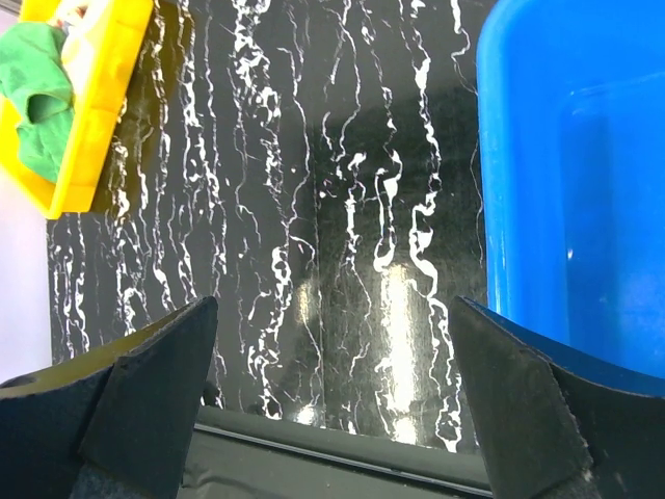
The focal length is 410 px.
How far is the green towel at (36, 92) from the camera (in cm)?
62.5
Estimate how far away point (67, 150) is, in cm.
59.0
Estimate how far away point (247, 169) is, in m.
0.498
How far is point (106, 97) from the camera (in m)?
0.591
